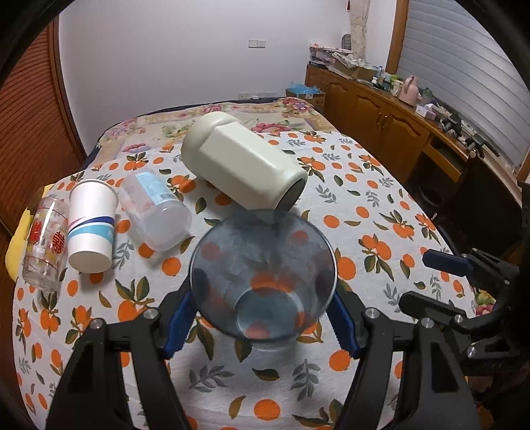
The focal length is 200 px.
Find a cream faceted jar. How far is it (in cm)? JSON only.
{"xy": [242, 165], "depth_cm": 19.3}
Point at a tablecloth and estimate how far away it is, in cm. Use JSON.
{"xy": [365, 204], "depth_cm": 27.0}
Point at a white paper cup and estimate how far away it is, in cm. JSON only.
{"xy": [90, 224], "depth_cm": 14.5}
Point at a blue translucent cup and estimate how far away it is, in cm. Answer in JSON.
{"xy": [263, 274], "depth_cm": 13.5}
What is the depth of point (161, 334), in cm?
6.3
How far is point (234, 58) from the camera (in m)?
1.523
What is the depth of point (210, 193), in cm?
25.7
